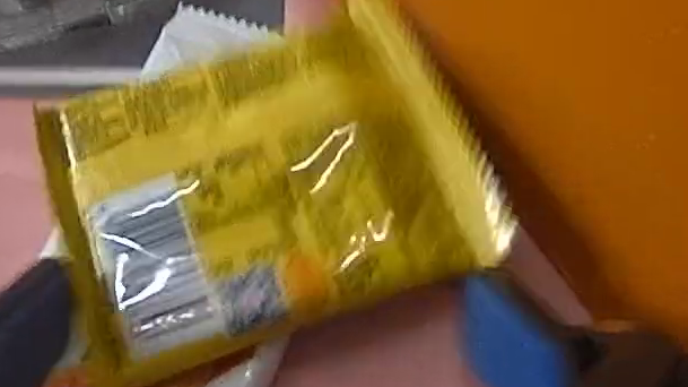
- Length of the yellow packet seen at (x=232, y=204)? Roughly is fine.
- 8 centimetres
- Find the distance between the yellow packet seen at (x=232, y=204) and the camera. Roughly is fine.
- 16 centimetres
